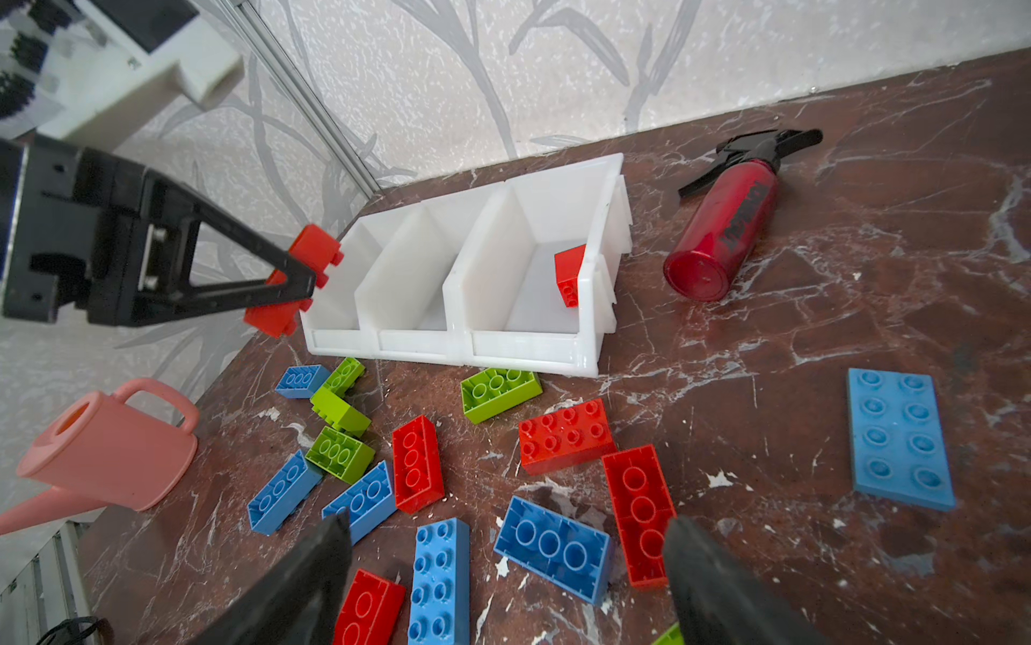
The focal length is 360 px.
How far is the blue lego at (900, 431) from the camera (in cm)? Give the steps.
Actual size ≈ 6.4 cm
Opposite edges: (896, 372), (905, 502)
Apparent size = sqrt((905 - 896)^2 + (502 - 372)^2) = 130 px
Distance from the camera = focal length * actual size / apparent size = 360 * 6.4 / 130 = 17.7 cm
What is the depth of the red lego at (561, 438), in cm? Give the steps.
Actual size ≈ 6.2 cm
Opposite edges: (521, 451), (608, 425)
Apparent size = sqrt((608 - 521)^2 + (451 - 425)^2) = 91 px
Distance from the camera = focal length * actual size / apparent size = 360 * 6.2 / 91 = 24.5 cm
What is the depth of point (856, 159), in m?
0.302
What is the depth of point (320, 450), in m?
0.348
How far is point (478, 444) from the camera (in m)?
0.299
